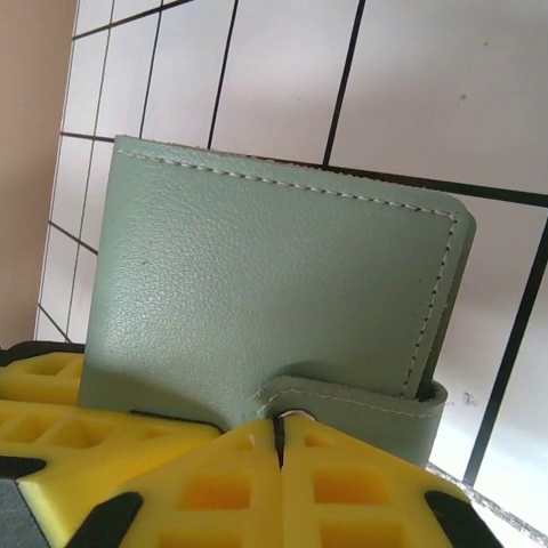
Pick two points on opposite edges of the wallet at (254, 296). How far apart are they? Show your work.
Actual size ≈ 7.1 cm
Endpoints: (97, 269), (445, 330)
Apparent size = √((445 − 97)² + (330 − 269)²) = 353 px
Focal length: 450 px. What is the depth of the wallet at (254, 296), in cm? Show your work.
Distance from the camera = focal length × actual size ÷ apparent size = 450 × 7.1 ÷ 353 = 9.1 cm
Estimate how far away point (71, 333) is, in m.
0.451
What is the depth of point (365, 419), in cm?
9.0
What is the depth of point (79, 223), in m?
0.445
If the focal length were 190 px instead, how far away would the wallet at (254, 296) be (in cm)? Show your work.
Distance from the camera = focal length × actual size ÷ apparent size = 190 × 7.1 ÷ 353 = 3.8 cm
